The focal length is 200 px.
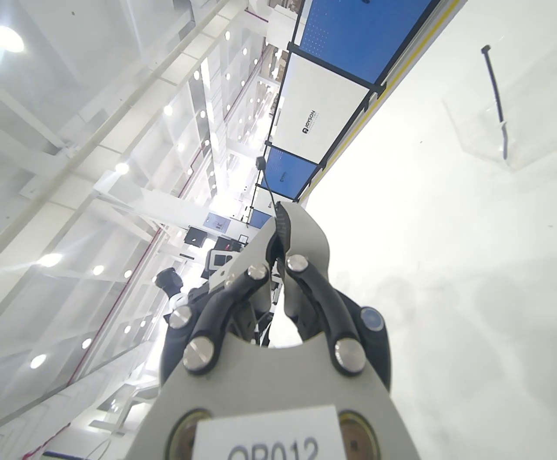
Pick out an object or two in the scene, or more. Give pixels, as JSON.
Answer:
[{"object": "clear holder", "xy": [522, 156]}]

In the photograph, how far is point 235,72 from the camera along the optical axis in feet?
18.03

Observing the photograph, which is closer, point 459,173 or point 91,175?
point 459,173

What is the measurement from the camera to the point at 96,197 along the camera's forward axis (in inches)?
125.06

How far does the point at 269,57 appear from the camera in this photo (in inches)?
223.28

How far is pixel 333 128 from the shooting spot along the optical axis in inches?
83.55

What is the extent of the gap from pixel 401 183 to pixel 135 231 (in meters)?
5.43

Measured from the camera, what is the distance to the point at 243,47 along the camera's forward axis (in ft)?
17.90

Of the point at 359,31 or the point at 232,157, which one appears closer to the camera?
the point at 359,31

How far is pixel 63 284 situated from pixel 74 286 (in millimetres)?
237

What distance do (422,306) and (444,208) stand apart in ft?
0.34

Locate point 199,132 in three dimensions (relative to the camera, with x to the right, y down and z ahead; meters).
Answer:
(-2.428, -2.244, 5.123)

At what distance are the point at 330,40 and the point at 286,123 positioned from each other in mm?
874

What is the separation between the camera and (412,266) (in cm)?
21.6

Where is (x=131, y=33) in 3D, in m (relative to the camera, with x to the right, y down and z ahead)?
(-2.728, -3.147, 3.301)

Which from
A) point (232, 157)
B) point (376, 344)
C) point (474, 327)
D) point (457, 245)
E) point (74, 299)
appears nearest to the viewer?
point (376, 344)

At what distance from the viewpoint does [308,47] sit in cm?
157.4

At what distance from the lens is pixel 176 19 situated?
12.961 feet
